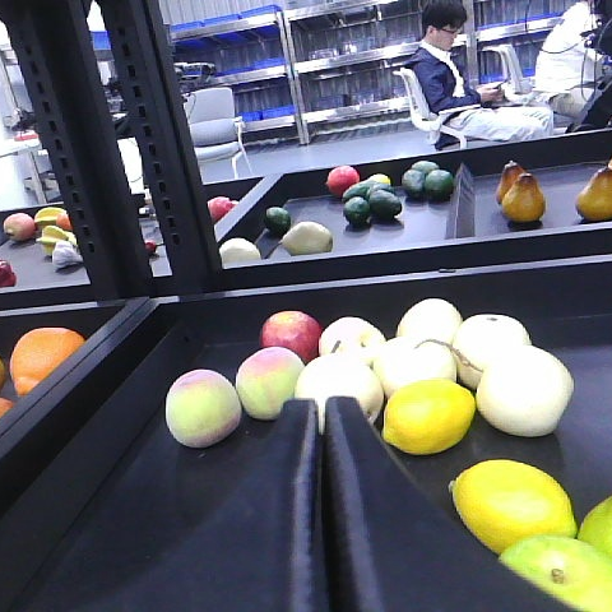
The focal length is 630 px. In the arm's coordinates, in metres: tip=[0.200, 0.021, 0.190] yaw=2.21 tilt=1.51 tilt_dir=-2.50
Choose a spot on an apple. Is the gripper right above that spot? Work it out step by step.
Apple: pixel (578, 574)
Where the gripper would land: below the picture
Gap right in the picture ≈ 0.120 m
Gap up in the picture ≈ 0.153 m
Picture right, in the arm's axes = (cos(yaw), sin(yaw)) = (cos(2.21), sin(2.21)) = (-0.597, 0.803)
Picture up, in the arm's axes = (-sin(yaw), cos(yaw)) = (-0.803, -0.597)
Move = gap right × picture right + gap up × picture up = 0.120 × (-0.597, 0.803) + 0.153 × (-0.803, -0.597) = (-0.194, 0.005) m
Goal = tip + move = (0.200, 0.021) + (-0.194, 0.005) = (0.006, 0.026) m
Length of the move = √((-0.194)² + 0.005²) = 0.194 m
Lined up (within 0.02 m)? 0.194 ≥ 0.02, so no
